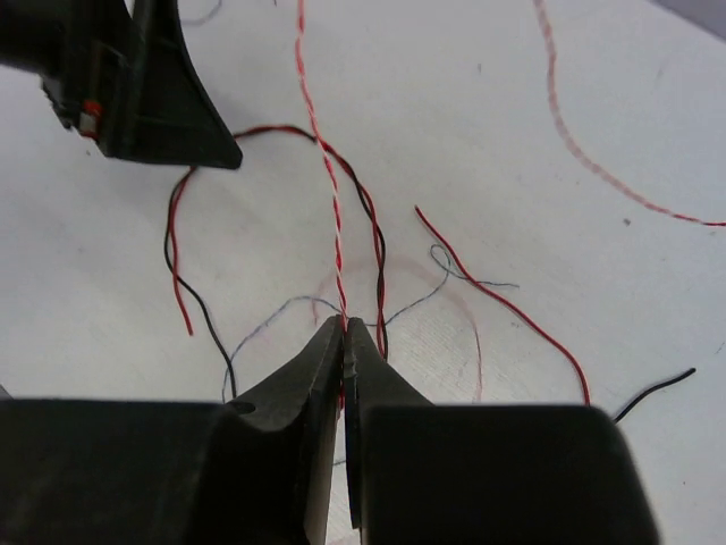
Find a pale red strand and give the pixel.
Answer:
(324, 158)

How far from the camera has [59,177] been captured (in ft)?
1.443

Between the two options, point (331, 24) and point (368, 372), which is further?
point (331, 24)

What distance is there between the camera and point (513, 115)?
1.377 feet

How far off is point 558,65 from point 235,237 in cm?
35.3

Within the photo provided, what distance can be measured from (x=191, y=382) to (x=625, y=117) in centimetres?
46.3

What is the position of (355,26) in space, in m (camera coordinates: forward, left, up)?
(0.454, 0.008, 0.260)

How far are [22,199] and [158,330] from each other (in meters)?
0.204

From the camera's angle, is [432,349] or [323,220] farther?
[323,220]

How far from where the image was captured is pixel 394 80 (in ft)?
1.434

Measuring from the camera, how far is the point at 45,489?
30 millimetres

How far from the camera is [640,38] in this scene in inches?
16.86

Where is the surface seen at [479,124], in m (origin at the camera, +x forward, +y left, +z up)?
(0.420, -0.110, 0.147)

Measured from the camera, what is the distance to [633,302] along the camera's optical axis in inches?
14.72

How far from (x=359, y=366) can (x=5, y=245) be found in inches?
18.90

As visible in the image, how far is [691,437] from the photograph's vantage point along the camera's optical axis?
347mm

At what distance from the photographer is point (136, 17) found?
0.206m

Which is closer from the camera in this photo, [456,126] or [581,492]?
[581,492]
